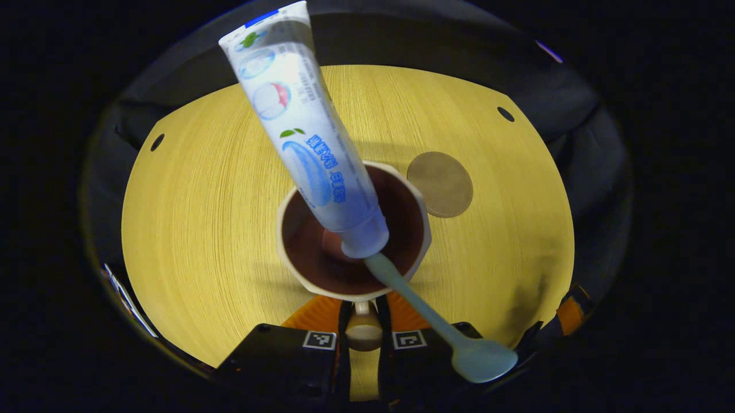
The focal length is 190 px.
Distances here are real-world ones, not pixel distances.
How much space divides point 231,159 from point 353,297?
272mm

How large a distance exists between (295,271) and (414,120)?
0.918 feet

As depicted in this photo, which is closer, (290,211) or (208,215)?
(290,211)

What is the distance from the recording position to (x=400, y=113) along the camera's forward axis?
0.248 metres

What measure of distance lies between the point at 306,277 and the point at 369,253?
38mm

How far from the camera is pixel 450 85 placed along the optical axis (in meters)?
0.283

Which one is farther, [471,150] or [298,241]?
[471,150]

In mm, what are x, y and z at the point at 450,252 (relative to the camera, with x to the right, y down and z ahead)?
(113, 62, 223)

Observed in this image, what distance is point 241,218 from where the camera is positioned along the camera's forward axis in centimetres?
20.3

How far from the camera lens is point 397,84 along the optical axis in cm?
26.1

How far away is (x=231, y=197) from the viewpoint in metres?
0.207

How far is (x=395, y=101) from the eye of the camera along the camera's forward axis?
25.1 cm

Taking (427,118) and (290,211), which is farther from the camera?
(427,118)

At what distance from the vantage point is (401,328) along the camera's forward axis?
7.1cm

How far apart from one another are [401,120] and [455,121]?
110 millimetres

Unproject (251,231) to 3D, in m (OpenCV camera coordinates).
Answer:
(-0.146, 0.029, 0.201)

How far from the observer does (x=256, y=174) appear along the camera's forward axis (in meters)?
0.214

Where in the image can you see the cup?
(399,222)
